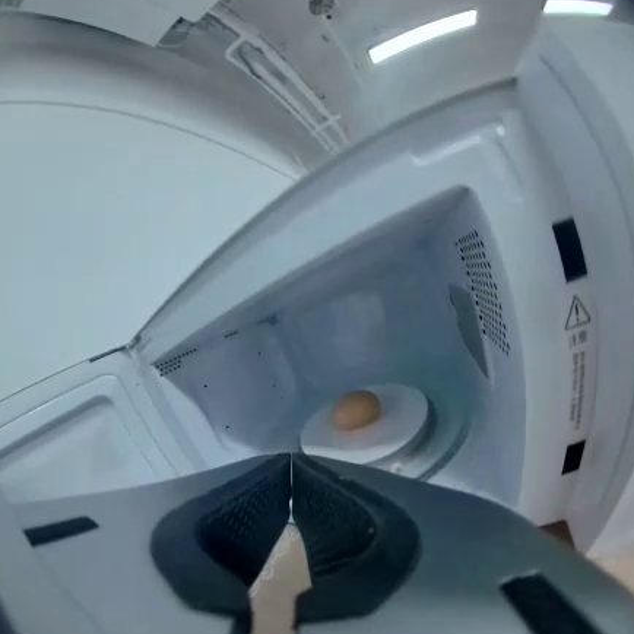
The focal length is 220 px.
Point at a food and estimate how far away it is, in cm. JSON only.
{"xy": [355, 409], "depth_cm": 22.5}
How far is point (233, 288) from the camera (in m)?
0.122
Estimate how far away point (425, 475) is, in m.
0.151
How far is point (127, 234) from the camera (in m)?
0.534
